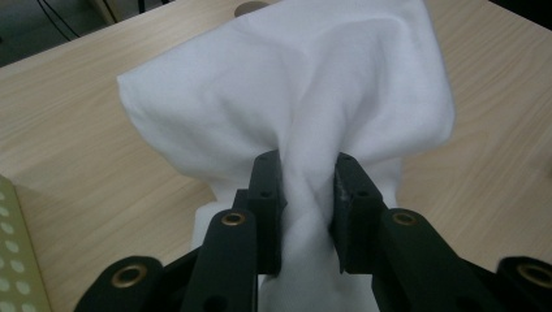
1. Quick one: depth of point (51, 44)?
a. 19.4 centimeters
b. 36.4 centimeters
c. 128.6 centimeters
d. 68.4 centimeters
c
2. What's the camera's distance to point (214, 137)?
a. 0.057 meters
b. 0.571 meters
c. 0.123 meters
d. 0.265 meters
c
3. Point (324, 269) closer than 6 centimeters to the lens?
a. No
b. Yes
a
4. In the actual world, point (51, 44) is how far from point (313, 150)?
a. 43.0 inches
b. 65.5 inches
b
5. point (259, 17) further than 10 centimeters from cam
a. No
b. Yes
b
